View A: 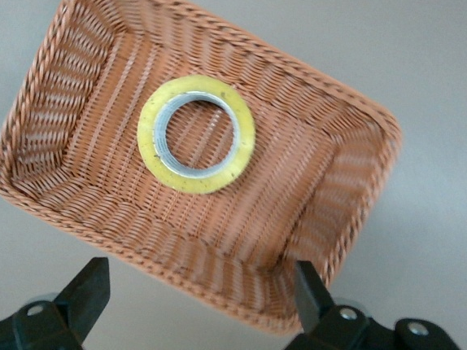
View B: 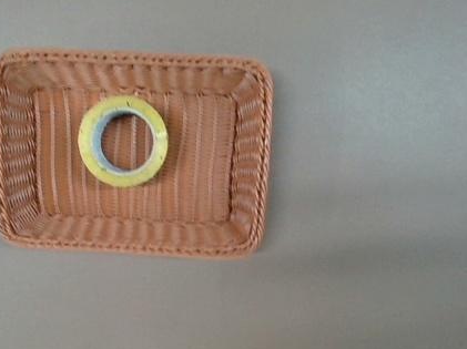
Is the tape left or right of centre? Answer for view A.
Left.

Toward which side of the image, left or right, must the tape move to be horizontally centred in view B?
Right.

